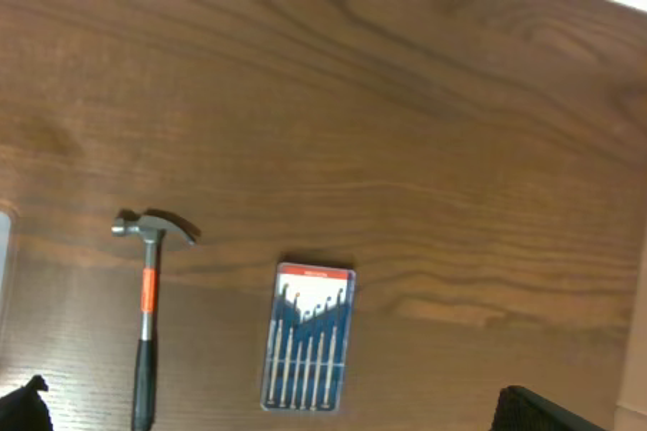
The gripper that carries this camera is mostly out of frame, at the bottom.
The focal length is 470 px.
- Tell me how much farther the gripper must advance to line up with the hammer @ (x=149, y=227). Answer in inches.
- About 11.1 in
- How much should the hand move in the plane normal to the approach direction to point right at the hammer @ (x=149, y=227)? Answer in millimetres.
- Left: 98 mm, then down: 66 mm
